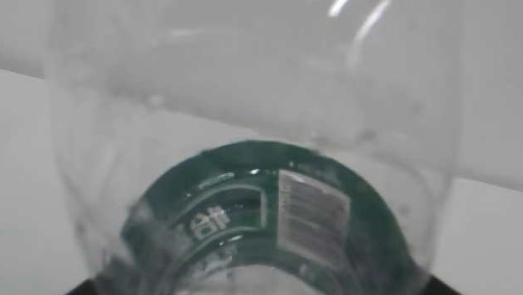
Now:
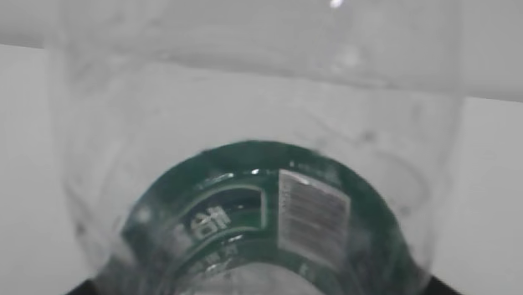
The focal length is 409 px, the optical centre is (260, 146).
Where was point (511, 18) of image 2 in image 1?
[499, 114]
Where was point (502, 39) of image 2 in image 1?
[490, 131]
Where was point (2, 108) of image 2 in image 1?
[51, 147]
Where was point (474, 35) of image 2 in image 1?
[465, 125]
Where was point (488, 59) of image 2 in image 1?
[476, 146]
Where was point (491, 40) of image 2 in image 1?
[480, 131]
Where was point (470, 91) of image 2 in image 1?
[459, 172]
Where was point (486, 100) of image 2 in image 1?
[472, 183]
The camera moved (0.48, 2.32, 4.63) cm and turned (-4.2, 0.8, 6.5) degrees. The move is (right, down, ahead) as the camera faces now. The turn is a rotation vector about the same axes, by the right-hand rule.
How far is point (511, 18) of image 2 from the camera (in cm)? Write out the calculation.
Match in image 1: (499, 114)
Lens distortion: small
Without the rotation = (499, 114) rotated by (4.2, -0.8, -6.5) degrees = (487, 57)
Disparity in y = 57 - 18 = 39 px
Pixels from centre = 57 - 146 = -89 px
Depth = (focal length * move down - pixels from centre * move ahead) / disparity = (409 * 2.32 - (-89) * 4.63) / 39 = (948.88 - (-412.07)) / 39 = 1360.95 / 39 = 34.9 cm
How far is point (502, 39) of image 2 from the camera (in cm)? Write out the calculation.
Match in image 1: (490, 131)
Lens distortion: small
Without the rotation = (490, 131) rotated by (4.2, -0.8, -6.5) degrees = (479, 75)
Disparity in y = 75 - 39 = 36 px
Pixels from centre = 75 - 146 = -71 px
Depth = (focal length * move down - pixels from centre * move ahead) / disparity = (409 * 2.32 - (-71) * 4.63) / 36 = (948.88 - (-328.73)) / 36 = 1277.61 / 36 = 35.5 cm
